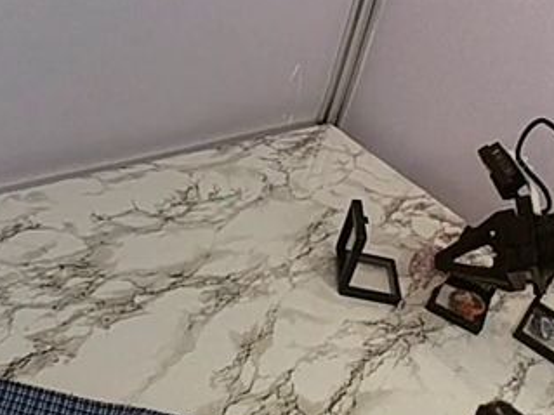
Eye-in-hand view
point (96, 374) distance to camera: 46.2 cm
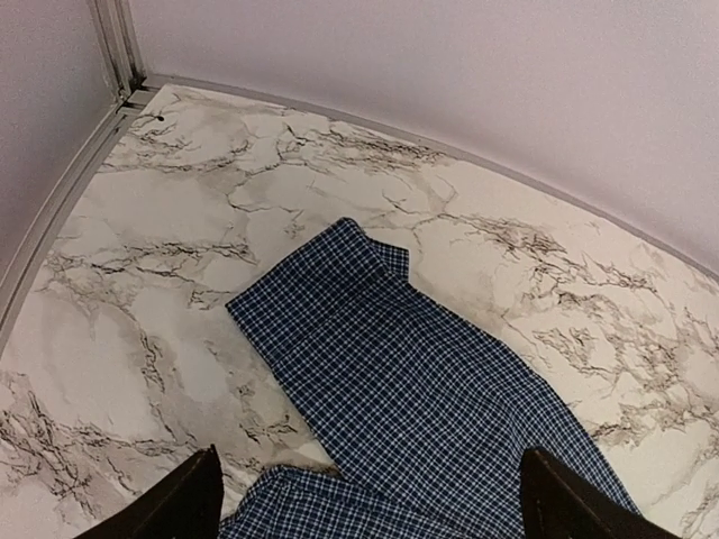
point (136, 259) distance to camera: 24.5 cm
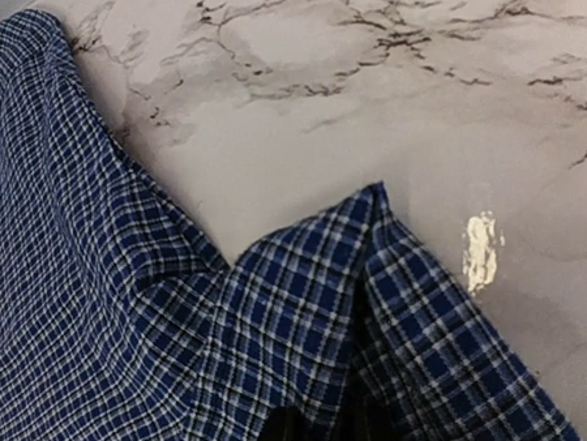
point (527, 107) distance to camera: 9.6 cm
